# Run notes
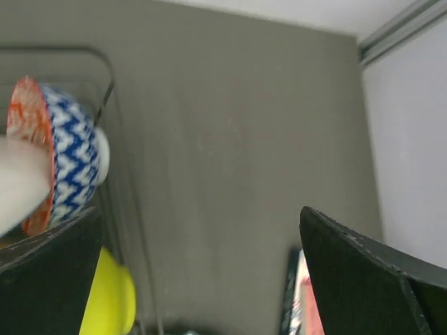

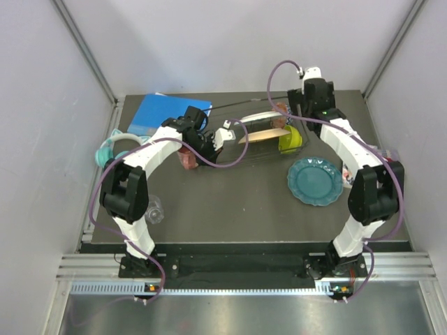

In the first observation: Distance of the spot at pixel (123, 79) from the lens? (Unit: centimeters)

35.2

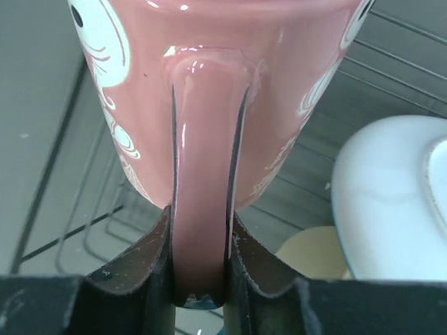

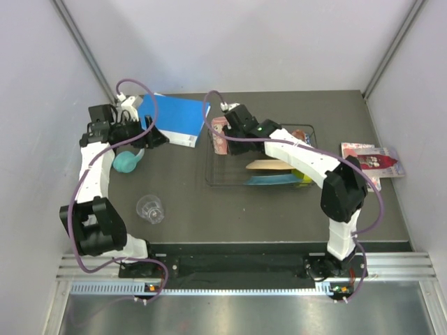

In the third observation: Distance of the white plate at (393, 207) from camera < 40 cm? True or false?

true

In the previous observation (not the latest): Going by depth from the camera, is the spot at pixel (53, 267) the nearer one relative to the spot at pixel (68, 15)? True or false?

false

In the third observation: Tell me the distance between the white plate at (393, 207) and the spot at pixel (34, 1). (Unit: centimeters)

30.9

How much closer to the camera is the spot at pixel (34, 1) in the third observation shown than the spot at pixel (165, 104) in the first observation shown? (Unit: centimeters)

9.7

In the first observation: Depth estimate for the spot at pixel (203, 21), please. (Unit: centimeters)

40.4

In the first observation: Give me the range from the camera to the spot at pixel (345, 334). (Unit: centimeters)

10.3

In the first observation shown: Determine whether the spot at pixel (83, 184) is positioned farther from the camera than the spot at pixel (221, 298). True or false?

false

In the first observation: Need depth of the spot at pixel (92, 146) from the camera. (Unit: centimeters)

21.8

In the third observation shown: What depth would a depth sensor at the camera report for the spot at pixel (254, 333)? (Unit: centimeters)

5.5

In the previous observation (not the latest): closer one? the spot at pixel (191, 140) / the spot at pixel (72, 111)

spot at pixel (191, 140)

